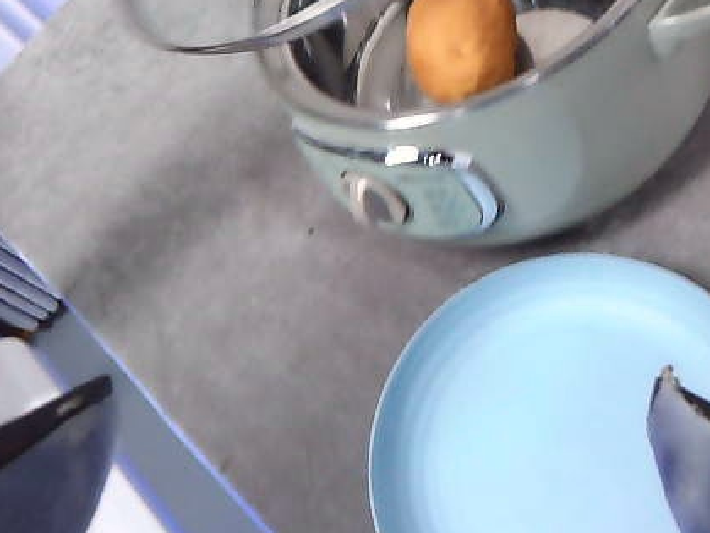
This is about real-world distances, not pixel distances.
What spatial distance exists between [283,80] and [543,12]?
191 mm

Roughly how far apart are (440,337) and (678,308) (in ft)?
0.41

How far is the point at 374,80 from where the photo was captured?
18.51 inches

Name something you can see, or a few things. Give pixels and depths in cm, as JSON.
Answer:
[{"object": "open steamer", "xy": [545, 117], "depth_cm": 34.0}, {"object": "potato", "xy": [462, 24], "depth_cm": 40.0}, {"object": "plate", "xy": [577, 456], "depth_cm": 37.2}, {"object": "tabletop", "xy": [169, 252], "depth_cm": 57.5}]

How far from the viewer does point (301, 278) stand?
507 millimetres

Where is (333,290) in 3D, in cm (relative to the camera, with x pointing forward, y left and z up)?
(49.2, 1.4, -1.5)

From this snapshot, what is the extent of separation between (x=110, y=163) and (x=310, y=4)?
28.4 cm

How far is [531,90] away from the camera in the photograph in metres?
0.33

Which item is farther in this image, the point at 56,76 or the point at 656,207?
the point at 56,76

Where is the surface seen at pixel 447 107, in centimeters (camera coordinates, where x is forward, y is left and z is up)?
(34.0, -4.1, 7.2)

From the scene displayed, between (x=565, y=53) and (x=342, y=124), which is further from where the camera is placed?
(x=342, y=124)

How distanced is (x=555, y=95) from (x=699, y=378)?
152 millimetres

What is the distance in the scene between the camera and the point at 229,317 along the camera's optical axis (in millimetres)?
520

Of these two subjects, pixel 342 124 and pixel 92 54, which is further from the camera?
pixel 92 54

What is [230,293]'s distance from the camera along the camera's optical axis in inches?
20.83

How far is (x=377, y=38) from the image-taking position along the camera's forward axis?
0.47m

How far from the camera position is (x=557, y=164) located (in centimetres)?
36.3

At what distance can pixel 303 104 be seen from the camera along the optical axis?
15.26 inches
